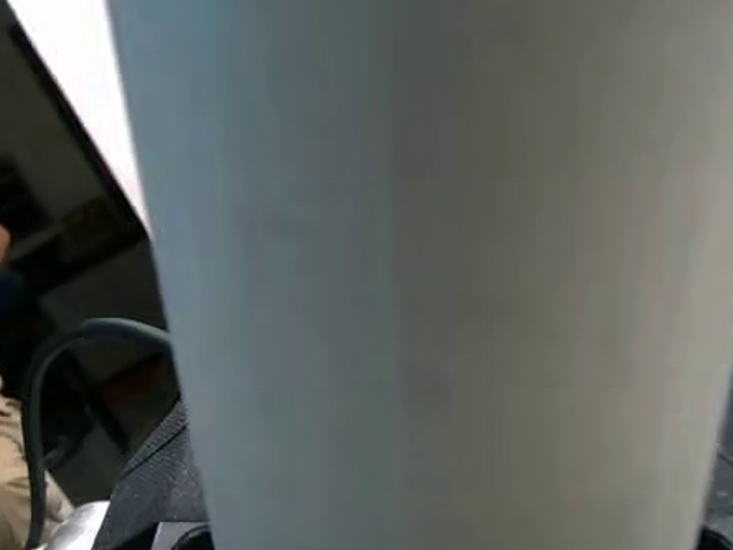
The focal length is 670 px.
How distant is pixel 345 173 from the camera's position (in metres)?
0.044

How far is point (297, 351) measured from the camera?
0.051 metres

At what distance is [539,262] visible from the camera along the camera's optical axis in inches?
1.76

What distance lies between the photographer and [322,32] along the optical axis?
0.132 feet

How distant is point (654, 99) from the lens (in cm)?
4.1

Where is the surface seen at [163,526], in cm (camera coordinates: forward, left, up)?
(6.4, 1.9, -2.4)

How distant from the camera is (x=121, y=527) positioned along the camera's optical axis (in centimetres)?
6.6

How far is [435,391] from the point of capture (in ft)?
0.161

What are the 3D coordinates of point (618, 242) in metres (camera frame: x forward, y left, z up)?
(0.045, -0.017, 0.002)

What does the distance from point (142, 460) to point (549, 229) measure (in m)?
0.054

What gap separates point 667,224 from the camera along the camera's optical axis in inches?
1.78

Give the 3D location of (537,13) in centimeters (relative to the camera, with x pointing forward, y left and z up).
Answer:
(3.8, -1.0, 1.5)

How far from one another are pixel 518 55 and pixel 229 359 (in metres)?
0.031

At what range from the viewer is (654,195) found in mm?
44

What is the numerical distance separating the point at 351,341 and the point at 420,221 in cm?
1.1

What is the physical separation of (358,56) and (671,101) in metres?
0.019
